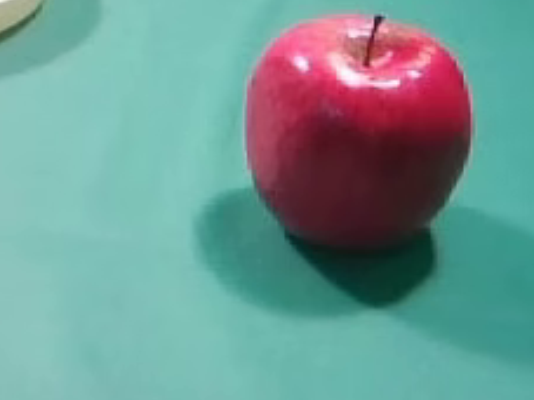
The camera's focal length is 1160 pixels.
breadth of the apple @ column 361, row 104	7.6 centimetres
the apple @ column 361, row 104 depth	37.1 centimetres
